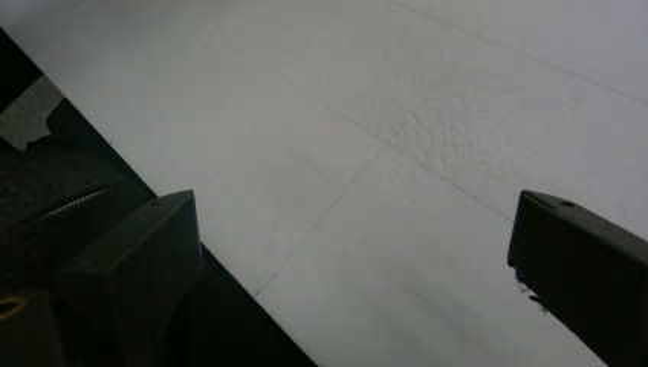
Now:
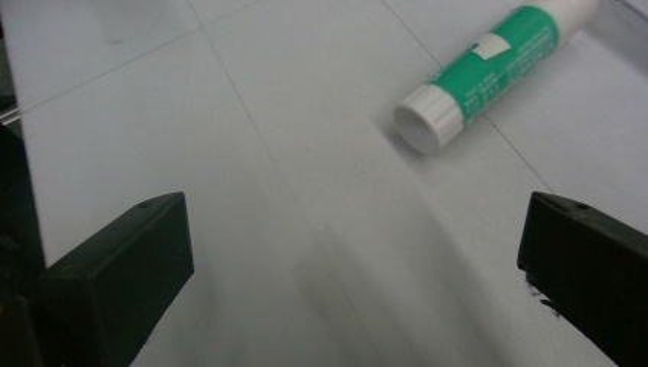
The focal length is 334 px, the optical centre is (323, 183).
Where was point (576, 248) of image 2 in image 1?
on the gripper
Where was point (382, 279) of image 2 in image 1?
[247, 35]
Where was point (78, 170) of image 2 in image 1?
[76, 65]
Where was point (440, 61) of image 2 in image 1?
out of view
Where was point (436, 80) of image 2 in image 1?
out of view
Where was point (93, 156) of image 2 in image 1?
[82, 56]
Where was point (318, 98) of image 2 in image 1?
out of view
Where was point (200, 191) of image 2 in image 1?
[147, 44]
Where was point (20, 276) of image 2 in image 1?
[61, 120]
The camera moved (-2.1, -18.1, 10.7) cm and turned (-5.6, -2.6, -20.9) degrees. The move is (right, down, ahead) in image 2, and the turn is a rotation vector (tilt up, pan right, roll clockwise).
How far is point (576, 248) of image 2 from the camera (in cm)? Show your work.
In image 1: it moves with the camera, so can't triangulate
Estimated depth: about 7.4 cm
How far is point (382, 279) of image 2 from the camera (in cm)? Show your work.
In image 1: (247, 35)
Lens distortion: small
Without the rotation = (247, 35) rotated by (5.6, 2.6, 20.9) degrees = (325, -20)
Shift in y = -20 - 279 = -299 px
Pixels from centre = -20 - 183 = -203 px
Depth = (focal length * move down - pixels from centre * move ahead) / shift = (334 * (-18.1) - (-203) * 10.7) / (-299) = (-6045.4 - (-2172.1)) / (-299) = -3873.3 / (-299) = 13.0 cm
